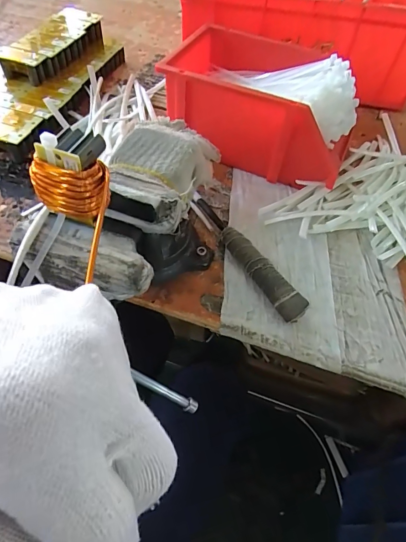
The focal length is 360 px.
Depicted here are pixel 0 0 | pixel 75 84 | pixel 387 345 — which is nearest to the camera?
pixel 387 345

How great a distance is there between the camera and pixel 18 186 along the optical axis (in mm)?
469

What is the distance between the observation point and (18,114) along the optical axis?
0.495 metres

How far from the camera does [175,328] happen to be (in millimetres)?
1122

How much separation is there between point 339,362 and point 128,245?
23.4 cm

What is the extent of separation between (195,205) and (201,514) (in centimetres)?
83.6

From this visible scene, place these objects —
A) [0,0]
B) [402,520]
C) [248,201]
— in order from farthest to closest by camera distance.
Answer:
[0,0] → [402,520] → [248,201]

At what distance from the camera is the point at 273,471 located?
0.995 metres

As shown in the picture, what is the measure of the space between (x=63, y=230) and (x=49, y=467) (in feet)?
0.656

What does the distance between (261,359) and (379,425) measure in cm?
32.6

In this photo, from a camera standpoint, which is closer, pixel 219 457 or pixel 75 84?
pixel 75 84

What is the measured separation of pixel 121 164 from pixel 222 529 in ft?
3.084

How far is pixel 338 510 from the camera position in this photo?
976 mm

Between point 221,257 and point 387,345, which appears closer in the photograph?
point 387,345

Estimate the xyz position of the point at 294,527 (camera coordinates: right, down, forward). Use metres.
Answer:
(0.235, 0.656, 0.926)

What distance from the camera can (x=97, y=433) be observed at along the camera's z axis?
0.112 meters

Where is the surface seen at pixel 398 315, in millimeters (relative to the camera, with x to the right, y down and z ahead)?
(209, 48, 388)

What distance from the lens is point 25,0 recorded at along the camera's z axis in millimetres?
782

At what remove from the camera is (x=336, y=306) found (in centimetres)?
39.1

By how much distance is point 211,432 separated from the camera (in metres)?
1.048

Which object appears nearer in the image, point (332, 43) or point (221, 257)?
point (221, 257)

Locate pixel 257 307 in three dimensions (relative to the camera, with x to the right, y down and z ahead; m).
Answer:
(0.058, 0.038, 0.383)

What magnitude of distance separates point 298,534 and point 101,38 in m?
1.188
